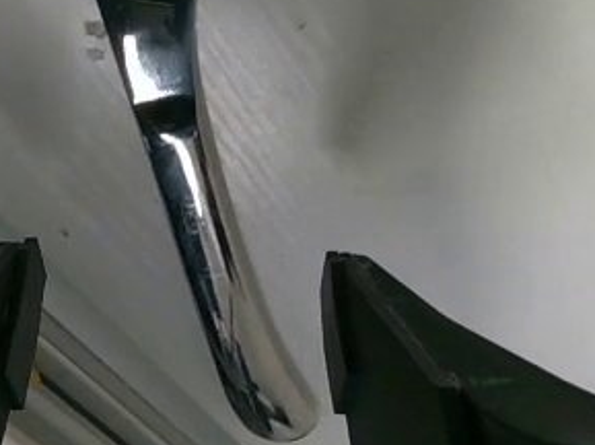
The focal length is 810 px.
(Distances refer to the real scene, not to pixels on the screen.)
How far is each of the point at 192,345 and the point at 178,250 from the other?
35 millimetres

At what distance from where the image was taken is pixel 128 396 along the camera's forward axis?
0.218 meters

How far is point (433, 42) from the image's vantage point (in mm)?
144

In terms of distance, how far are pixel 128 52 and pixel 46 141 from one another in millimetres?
28

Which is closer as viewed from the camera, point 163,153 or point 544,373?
point 544,373

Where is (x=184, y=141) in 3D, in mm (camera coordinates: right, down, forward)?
(-22, -16, 155)

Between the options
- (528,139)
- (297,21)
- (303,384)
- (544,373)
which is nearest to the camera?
(544,373)

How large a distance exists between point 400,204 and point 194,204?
0.140ft

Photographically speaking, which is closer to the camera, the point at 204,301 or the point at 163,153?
the point at 163,153

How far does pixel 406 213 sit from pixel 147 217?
0.179 feet

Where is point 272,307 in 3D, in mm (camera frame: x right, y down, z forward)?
(-6, 20, 192)

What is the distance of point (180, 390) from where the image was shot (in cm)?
21.4

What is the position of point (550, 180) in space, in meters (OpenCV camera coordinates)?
(0.050, -0.009, 0.169)

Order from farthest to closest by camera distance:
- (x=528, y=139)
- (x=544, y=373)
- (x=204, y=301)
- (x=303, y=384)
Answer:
(x=303, y=384)
(x=204, y=301)
(x=528, y=139)
(x=544, y=373)

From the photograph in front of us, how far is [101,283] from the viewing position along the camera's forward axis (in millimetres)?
183

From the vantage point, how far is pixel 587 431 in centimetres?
7.3

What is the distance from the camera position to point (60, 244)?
0.174 meters

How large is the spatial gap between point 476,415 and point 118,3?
90 millimetres

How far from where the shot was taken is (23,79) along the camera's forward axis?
0.144m

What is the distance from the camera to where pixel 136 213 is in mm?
169

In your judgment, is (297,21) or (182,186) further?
(182,186)

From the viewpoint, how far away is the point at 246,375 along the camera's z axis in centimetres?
20.6

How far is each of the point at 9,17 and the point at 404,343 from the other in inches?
3.44
